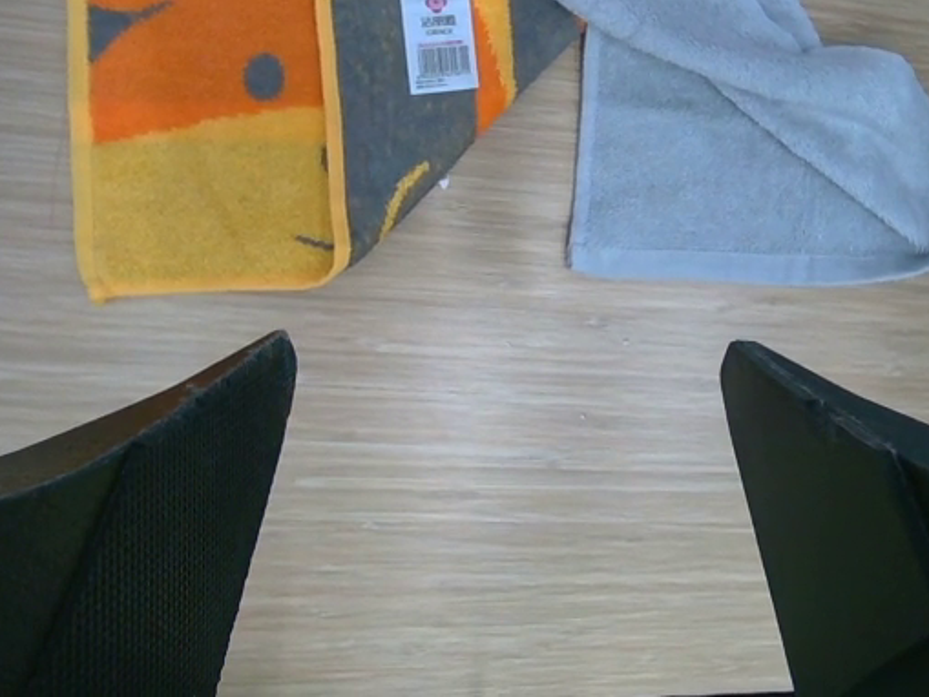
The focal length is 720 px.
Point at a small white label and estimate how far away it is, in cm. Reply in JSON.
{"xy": [438, 11], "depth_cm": 31.8}
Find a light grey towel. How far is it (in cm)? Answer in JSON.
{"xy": [754, 154], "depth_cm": 35.5}
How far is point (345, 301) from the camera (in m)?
0.332
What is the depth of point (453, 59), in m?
0.319
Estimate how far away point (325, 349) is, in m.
0.333
